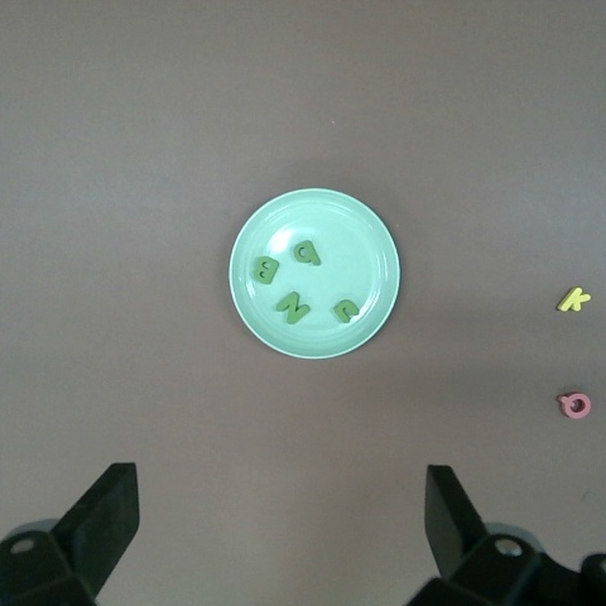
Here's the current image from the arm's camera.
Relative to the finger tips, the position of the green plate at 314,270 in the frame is higher.
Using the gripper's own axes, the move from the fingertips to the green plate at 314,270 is 0.013 m right, 0.070 m up and 0.438 m forward.
